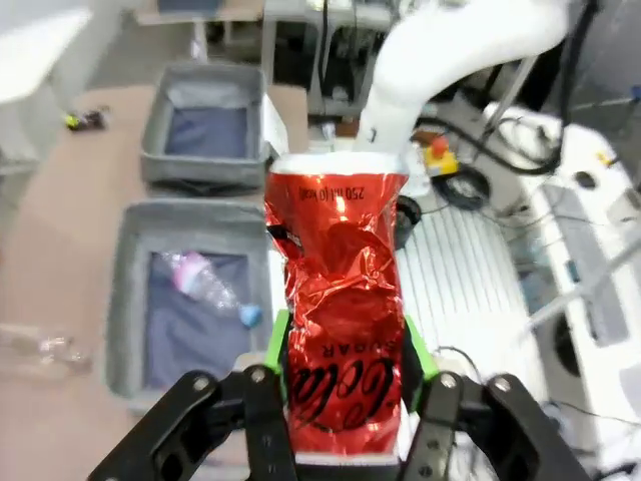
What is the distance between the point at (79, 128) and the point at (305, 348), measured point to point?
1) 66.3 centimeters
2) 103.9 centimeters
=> 2)
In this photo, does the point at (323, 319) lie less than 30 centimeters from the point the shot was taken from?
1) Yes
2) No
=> 1)
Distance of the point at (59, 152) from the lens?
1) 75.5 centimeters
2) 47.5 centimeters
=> 1)
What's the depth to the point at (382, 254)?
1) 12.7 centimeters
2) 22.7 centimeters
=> 1)
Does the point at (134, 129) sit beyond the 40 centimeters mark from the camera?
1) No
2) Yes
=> 2)
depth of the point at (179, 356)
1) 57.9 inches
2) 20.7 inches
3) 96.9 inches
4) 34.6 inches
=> 2)
